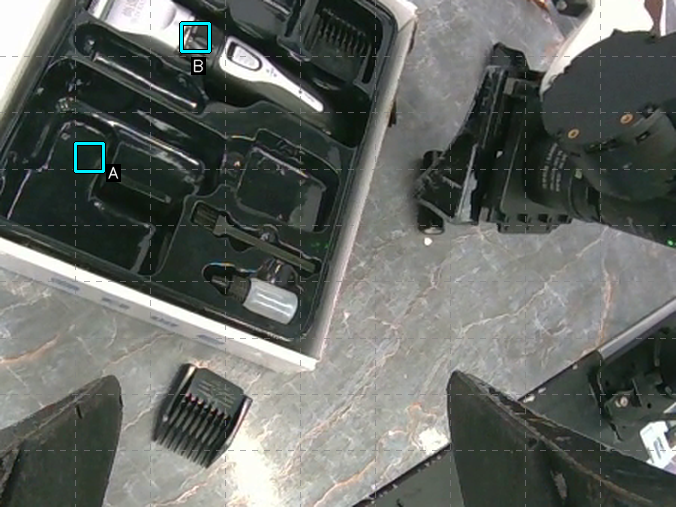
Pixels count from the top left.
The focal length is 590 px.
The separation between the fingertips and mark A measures 26.5 cm.
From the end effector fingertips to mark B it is 28.0 cm.
